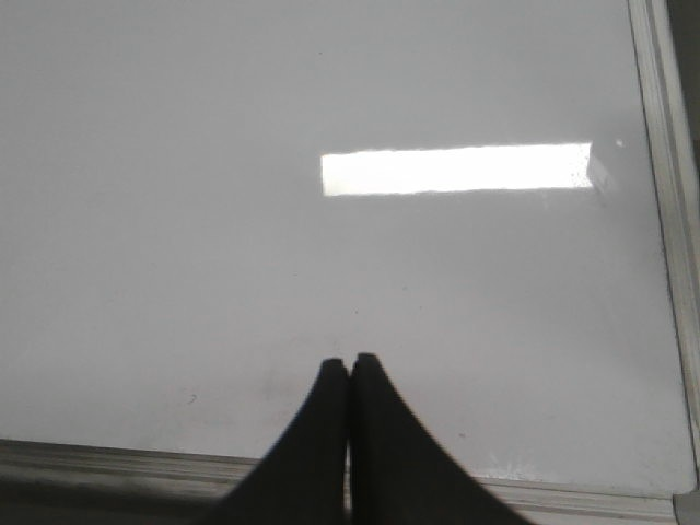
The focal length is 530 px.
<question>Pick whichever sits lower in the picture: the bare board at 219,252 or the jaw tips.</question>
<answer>the jaw tips</answer>
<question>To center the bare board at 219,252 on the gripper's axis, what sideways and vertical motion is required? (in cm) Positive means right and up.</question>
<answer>(-7.1, -3.1)</answer>
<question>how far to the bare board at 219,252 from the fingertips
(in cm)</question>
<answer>18.9</answer>
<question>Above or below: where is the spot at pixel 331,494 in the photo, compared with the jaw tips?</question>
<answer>below</answer>
